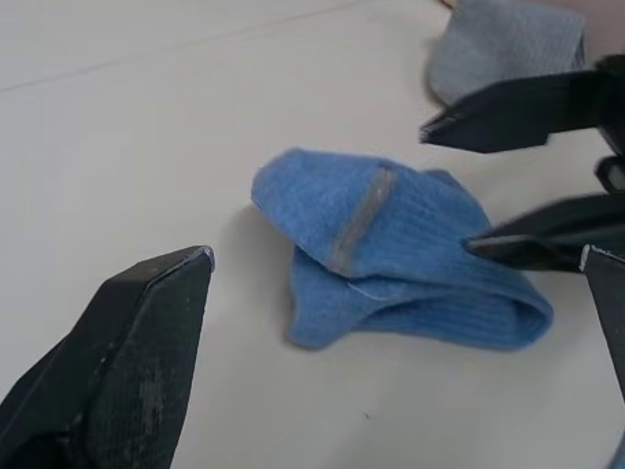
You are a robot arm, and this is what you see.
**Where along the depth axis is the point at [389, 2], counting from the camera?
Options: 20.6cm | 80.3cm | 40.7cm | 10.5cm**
40.7cm

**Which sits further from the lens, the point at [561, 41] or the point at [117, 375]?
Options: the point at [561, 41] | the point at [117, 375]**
the point at [561, 41]

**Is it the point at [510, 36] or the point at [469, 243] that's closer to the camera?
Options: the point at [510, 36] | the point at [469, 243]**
the point at [469, 243]

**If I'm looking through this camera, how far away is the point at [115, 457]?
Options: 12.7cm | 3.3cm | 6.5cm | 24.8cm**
6.5cm

